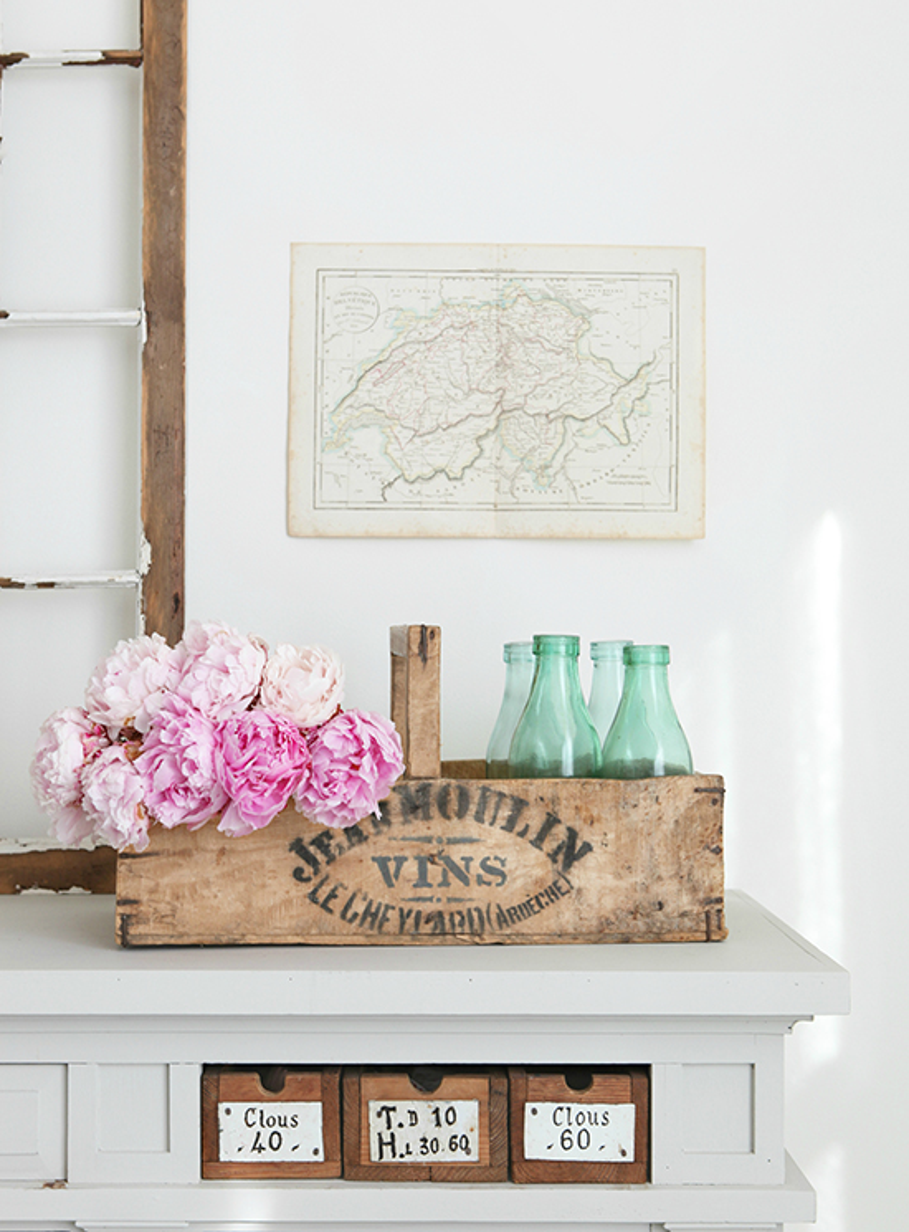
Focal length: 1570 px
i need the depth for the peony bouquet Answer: roughly 129 centimetres
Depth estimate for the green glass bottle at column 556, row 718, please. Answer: roughly 141 centimetres
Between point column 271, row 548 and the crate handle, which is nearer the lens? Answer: the crate handle
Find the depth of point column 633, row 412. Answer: roughly 164 centimetres
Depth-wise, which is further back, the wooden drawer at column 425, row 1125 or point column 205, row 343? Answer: point column 205, row 343
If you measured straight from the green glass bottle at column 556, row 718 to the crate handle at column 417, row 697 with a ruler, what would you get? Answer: roughly 14 centimetres
